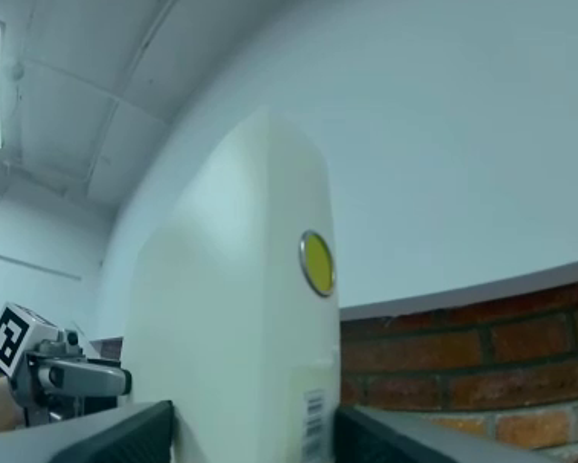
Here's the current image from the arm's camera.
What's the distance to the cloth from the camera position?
Not in frame
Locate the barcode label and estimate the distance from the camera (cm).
(314,422), 6 cm
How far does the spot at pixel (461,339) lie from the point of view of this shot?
Around 27 cm
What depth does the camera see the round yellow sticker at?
Around 9 cm
